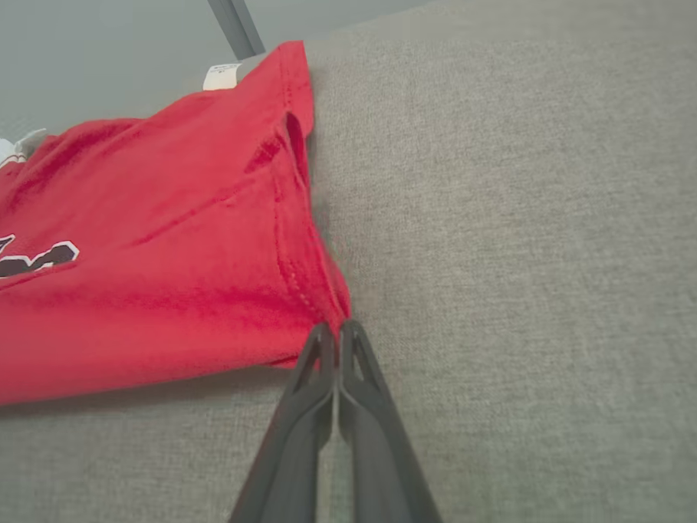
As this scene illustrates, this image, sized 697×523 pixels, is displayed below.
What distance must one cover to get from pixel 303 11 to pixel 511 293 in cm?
59.1

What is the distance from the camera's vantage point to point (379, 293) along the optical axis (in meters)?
0.138

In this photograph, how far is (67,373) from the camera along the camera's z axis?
13.1cm

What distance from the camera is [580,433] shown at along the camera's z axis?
98mm

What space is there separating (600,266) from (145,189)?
0.212 metres

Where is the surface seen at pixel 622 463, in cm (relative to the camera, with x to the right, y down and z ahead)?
(6.9, 5.1, 9.2)

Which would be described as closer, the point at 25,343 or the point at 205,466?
the point at 205,466

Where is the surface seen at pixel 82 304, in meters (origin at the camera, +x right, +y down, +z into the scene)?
(-0.113, 0.018, 0.154)

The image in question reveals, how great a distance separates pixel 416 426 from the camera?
10.8cm

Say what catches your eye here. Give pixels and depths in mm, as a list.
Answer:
- red hem [297, 267]: 127 mm

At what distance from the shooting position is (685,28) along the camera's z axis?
0.198m

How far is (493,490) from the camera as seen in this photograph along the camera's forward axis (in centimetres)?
9.4

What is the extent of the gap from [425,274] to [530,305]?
3.5 cm

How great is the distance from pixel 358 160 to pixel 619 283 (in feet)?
0.387

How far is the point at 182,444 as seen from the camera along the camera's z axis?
121mm

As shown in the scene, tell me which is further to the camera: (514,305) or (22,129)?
(22,129)

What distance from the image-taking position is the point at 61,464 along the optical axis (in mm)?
128

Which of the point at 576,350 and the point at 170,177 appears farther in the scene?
the point at 170,177
